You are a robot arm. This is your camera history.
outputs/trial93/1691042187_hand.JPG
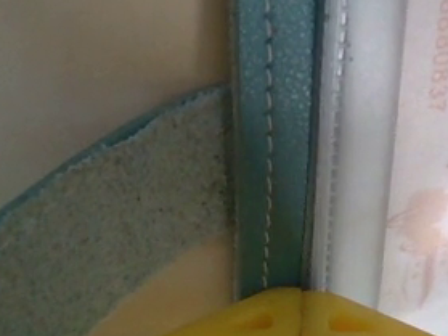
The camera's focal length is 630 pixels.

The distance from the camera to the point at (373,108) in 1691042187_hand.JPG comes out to 7.5 centimeters.
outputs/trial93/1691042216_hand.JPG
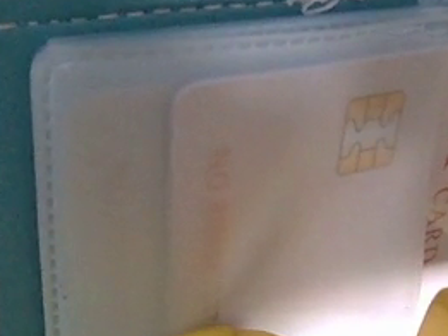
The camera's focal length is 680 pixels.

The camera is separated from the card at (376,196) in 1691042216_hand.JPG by 9.3 centimeters.
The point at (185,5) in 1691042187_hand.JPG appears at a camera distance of 6.9 centimeters.
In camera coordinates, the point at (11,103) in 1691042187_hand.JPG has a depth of 6.9 centimeters.
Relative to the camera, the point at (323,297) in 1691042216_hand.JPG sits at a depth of 9.8 centimeters.
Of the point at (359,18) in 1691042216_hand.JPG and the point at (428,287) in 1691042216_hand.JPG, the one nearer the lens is the point at (359,18) in 1691042216_hand.JPG.
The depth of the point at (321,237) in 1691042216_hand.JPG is 9.2 centimeters.
